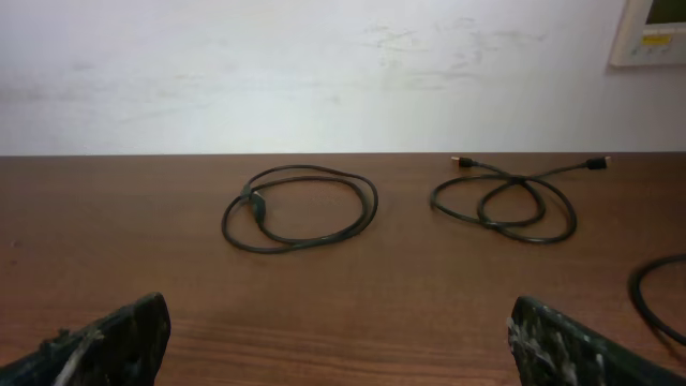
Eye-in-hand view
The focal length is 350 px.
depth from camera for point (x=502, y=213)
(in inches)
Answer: 17.3 in.
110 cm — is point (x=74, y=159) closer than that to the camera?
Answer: Yes.
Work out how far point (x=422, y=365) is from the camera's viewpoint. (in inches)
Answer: 10.5 in.
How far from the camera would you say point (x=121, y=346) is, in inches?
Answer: 2.9 in.
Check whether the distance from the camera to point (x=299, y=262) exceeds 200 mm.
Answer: Yes.
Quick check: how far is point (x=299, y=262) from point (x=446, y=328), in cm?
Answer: 16.5 cm.
